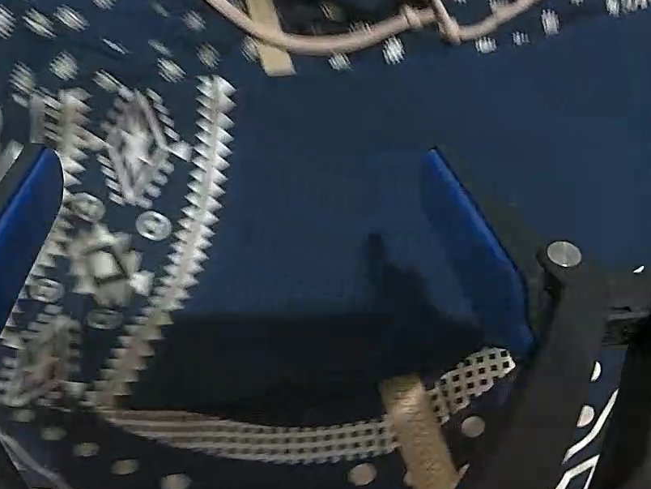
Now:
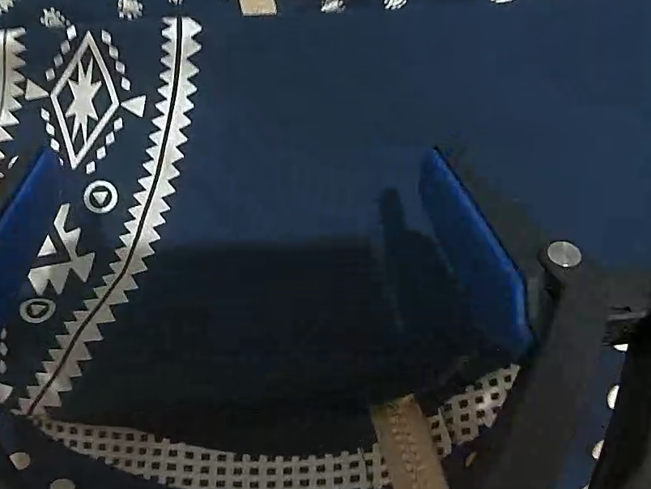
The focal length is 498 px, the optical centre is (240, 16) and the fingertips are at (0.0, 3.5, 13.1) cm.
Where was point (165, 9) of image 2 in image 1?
[199, 69]
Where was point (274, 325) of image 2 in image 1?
[301, 322]
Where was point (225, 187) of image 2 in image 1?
[258, 214]
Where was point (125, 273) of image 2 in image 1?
[176, 286]
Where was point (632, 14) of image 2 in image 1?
[604, 47]
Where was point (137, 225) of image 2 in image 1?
[184, 246]
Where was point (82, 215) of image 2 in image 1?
[139, 241]
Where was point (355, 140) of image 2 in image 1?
[363, 171]
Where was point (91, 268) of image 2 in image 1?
[149, 283]
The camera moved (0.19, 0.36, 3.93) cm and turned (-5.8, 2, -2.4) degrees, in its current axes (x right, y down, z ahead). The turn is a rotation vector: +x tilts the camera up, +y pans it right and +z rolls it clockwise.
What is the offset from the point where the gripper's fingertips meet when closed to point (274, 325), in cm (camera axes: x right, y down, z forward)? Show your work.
In image 1: (301, 322)
Lens distortion: too large to triangulate
Depth by eye ≈ 12.6 cm
Right of the camera ≈ 1.0 cm
Down from the camera ≈ 9.1 cm
From the fingertips = (right, down, depth) - fingertips = (1.0, 9.1, 12.6) - (0.0, 3.5, 13.1) = (1.0, 5.6, -0.5) cm
Is that point where the fingertips would close? no
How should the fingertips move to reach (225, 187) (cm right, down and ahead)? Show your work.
In image 1: (258, 214)
Lens distortion: too large to triangulate
Depth by eye ≈ 15.8 cm
Right of the camera ≈ -0.5 cm
Down from the camera ≈ 5.7 cm
From the fingertips = (right, down, depth) - fingertips = (-0.5, 5.7, 15.8) - (0.0, 3.5, 13.1) = (-0.5, 2.2, 2.7) cm
Is that point where the fingertips would close? no
